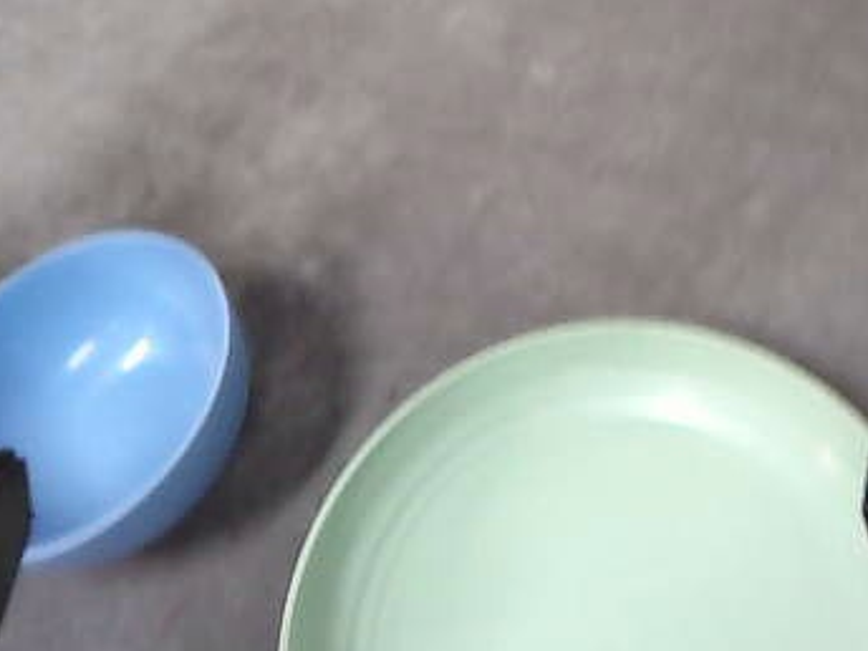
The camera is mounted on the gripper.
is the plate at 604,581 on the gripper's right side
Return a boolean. true
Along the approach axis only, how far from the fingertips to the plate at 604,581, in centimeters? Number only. 18.7
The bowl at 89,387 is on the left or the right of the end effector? left
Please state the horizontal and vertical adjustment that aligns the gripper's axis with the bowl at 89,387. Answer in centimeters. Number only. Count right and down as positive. -15.0, 16.9
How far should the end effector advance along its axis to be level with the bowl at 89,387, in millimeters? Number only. 314
